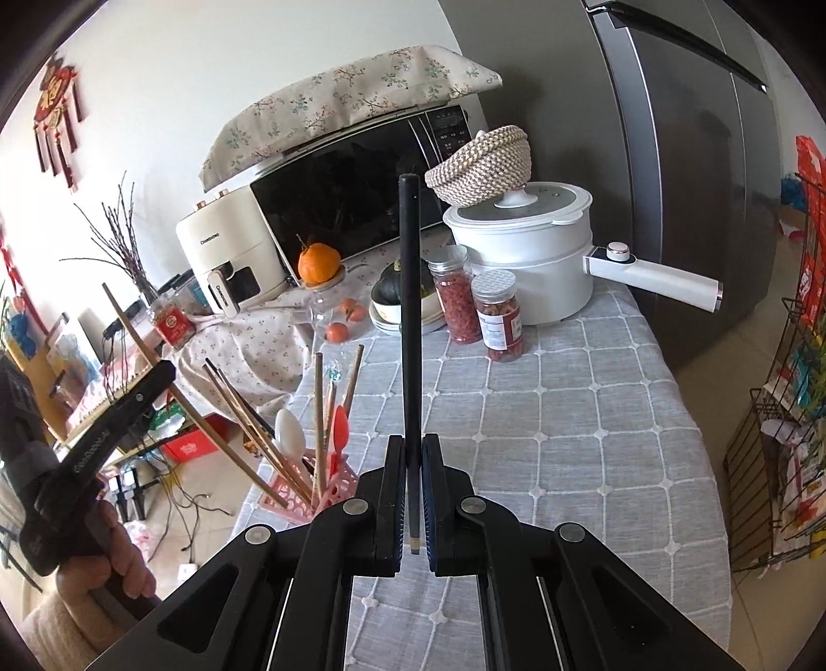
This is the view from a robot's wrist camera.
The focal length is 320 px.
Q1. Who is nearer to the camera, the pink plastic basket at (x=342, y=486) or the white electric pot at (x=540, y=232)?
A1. the pink plastic basket

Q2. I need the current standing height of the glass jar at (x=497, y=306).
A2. 11.6 centimeters

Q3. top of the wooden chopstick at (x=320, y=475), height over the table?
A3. 12.3 centimeters

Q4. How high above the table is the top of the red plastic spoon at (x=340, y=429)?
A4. 15.6 centimeters

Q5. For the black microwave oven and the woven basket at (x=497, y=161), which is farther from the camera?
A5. the black microwave oven

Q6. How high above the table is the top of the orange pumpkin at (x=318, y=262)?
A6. 19.4 centimeters

